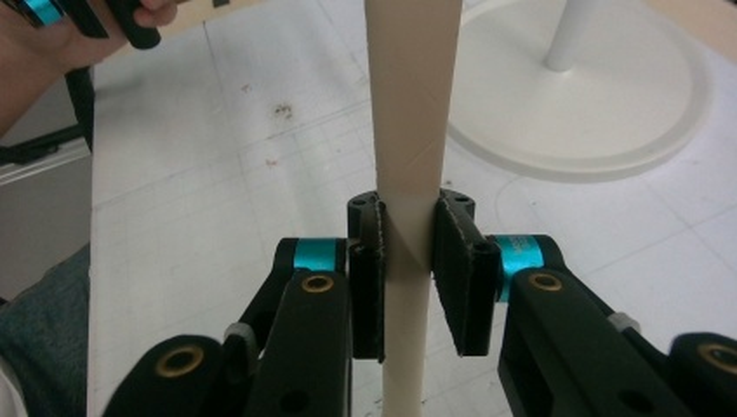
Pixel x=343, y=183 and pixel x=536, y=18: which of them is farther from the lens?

pixel x=536, y=18

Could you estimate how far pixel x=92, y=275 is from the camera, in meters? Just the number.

0.265

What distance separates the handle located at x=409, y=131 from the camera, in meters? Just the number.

0.077

